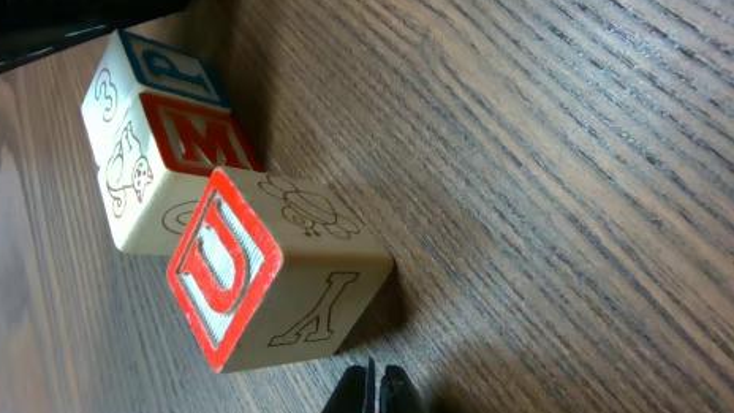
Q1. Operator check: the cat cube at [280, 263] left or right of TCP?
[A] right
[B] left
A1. [B] left

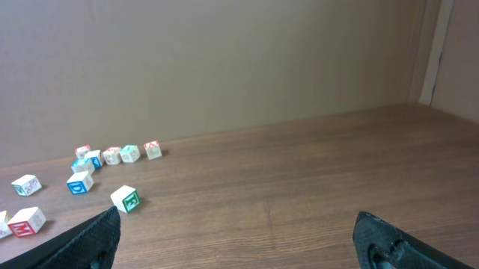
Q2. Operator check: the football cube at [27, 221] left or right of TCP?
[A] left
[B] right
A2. [A] left

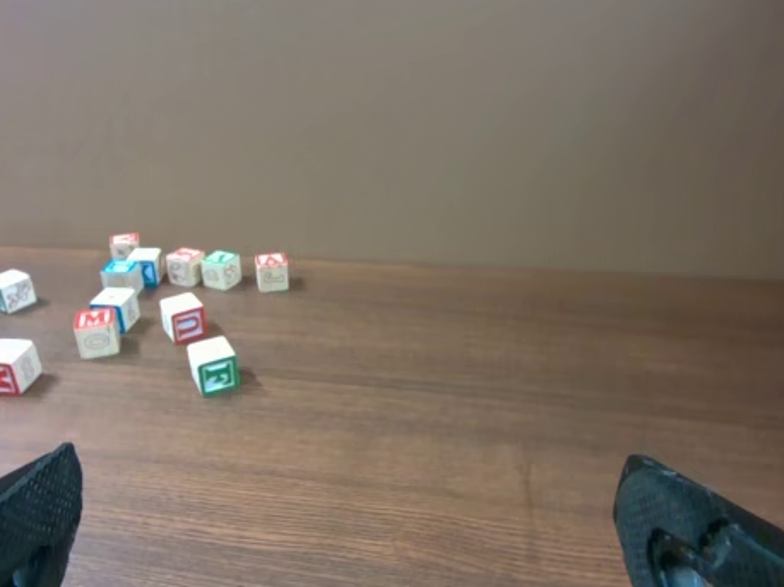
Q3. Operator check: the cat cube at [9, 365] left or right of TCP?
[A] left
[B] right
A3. [A] left

